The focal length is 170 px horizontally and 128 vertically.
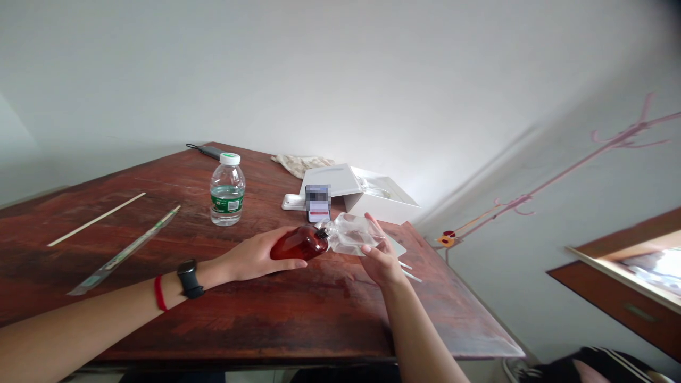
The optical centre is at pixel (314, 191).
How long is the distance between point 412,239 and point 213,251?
0.578 metres

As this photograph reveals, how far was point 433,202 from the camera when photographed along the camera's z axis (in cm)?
126.4

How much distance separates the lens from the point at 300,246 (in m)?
0.273

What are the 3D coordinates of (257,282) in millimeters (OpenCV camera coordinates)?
(-103, 218, 298)

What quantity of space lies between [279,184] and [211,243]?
36.8 centimetres

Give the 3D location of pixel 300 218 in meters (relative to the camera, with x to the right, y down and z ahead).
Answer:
(-0.043, 0.107, 0.491)

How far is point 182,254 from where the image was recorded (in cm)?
30.3

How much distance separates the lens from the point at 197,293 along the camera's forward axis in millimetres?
220

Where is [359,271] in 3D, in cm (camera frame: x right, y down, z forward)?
(10.0, 24.0, 37.2)

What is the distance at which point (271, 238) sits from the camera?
0.947 feet

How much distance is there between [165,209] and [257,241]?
27.1 cm

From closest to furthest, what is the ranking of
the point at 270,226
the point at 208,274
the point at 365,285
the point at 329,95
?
1. the point at 208,274
2. the point at 365,285
3. the point at 270,226
4. the point at 329,95

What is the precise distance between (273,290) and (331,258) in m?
0.151

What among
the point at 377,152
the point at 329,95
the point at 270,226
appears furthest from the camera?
the point at 377,152

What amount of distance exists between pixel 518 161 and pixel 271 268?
150.1 centimetres

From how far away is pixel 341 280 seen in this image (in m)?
0.344

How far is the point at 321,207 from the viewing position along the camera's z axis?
0.488 metres

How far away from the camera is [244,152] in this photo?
0.862 meters

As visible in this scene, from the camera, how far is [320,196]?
490 millimetres

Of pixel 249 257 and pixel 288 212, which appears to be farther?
pixel 288 212

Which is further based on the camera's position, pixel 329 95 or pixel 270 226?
pixel 329 95

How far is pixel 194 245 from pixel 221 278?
0.139m
